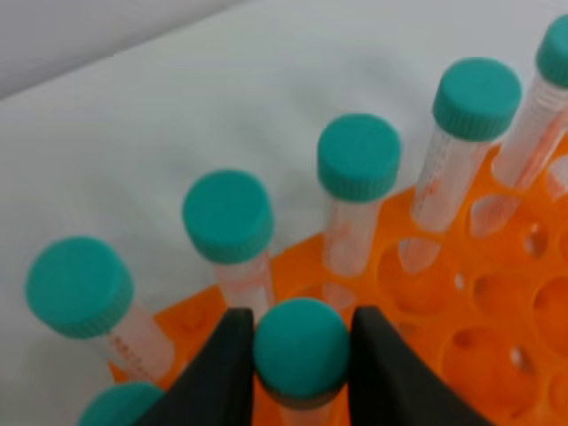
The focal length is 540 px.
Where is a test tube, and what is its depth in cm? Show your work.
Position in the image: (303, 346)
Endpoints: (255, 362), (348, 362)
Size in the image = 348 − 255 = 93 px
Real size ≈ 1.8 cm
Depth = focal length × real size ÷ size in the image = 540 × 1.8 ÷ 93 = 10.5 cm
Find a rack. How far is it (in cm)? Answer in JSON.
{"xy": [496, 337], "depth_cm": 17.9}
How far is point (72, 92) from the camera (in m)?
0.293
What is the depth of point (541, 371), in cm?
17.0
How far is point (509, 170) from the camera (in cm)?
19.2
